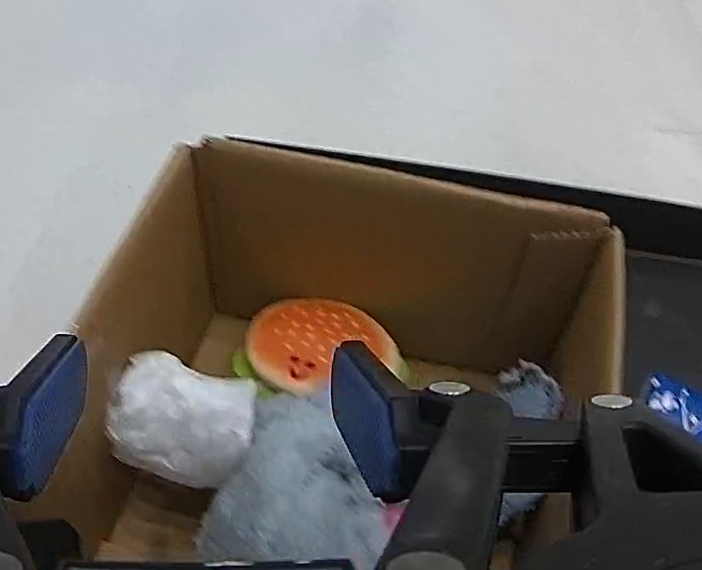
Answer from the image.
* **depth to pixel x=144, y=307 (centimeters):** 23.9
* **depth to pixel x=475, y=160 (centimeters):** 41.2
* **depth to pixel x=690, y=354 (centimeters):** 32.1
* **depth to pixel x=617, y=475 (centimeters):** 7.8
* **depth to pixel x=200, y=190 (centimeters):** 26.5
